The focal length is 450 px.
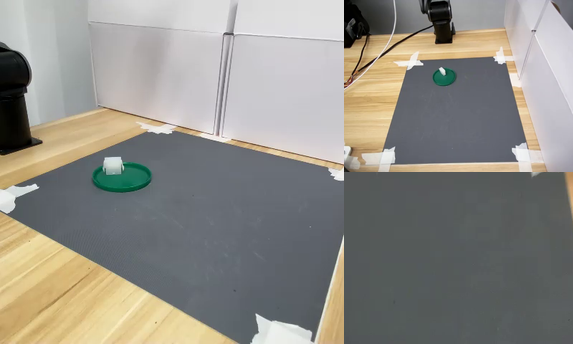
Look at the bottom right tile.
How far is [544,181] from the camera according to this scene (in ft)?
1.590

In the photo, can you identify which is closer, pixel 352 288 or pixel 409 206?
pixel 352 288

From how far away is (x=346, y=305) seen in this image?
15.96 inches

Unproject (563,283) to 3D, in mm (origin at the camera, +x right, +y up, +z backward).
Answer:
(96, -24, -425)

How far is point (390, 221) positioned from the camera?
45.2 cm

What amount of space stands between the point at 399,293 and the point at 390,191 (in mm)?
116

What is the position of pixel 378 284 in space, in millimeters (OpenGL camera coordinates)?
(-74, -24, -417)

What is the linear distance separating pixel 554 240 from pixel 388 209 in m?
0.166

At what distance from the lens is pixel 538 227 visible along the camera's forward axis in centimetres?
45.5

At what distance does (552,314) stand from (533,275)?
1.59 inches

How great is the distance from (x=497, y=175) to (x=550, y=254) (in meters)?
0.106

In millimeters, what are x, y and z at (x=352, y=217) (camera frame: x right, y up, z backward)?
(-107, 41, -453)

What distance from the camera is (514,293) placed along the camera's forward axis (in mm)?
418

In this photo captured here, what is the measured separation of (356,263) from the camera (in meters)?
0.427

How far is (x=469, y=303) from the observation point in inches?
16.19

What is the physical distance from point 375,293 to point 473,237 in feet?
0.362

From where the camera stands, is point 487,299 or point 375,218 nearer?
point 487,299

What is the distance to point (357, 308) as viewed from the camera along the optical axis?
405 millimetres

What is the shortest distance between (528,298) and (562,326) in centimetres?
3.8

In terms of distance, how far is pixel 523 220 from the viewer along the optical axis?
459 mm
